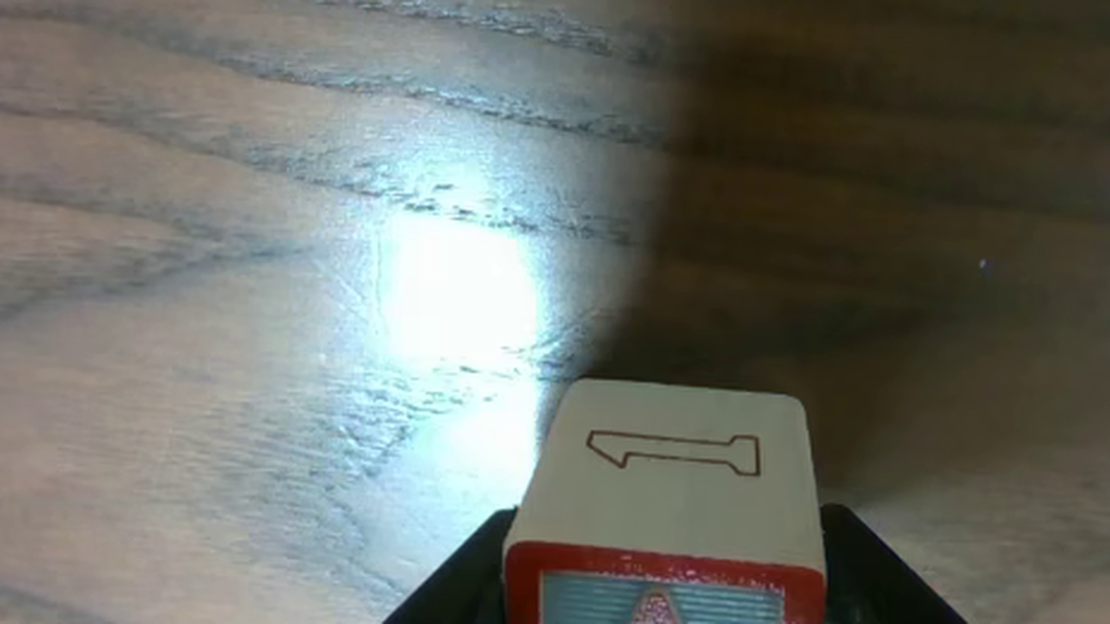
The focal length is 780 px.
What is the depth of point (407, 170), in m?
0.09
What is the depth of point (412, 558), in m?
0.11
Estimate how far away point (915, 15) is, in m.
0.08
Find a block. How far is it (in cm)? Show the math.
Position in the image: (666, 539)
Edges: (505, 548), (821, 548)
Apparent span = 821 - 505 = 316 px
Real span ~ 3.1 cm
Depth = focal length * real span / apparent span = 780 * 3.1 / 316 = 7.7 cm
